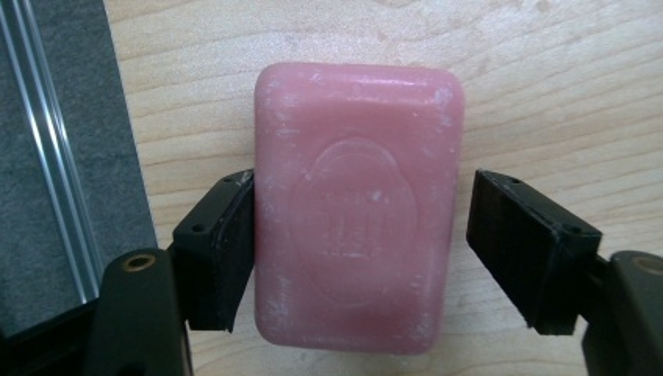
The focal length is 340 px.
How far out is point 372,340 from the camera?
95mm

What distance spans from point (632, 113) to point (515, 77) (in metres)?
0.038

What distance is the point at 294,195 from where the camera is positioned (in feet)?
0.252

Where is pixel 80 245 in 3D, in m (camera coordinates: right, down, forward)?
(-0.637, 0.144, 0.854)

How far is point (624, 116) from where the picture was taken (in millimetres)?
105

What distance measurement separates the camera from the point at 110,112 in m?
0.790

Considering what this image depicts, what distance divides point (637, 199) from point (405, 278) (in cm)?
8.5

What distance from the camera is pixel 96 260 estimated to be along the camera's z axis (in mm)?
857

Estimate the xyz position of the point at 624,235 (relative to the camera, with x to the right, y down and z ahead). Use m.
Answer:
(0.096, 0.016, 0.111)

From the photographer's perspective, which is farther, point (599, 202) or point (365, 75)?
point (599, 202)

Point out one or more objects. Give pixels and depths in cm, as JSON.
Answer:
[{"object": "pink soap bar", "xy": [355, 212], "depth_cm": 7.6}]

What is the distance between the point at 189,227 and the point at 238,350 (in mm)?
80

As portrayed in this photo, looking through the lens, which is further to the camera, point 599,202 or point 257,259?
point 599,202

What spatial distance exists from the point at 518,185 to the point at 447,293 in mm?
51

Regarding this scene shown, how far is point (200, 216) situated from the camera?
7.0 cm

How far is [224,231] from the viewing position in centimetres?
6.8

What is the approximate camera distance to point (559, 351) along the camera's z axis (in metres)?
0.119

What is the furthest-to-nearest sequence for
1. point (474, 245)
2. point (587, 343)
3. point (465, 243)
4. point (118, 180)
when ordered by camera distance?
point (118, 180) > point (465, 243) > point (474, 245) > point (587, 343)
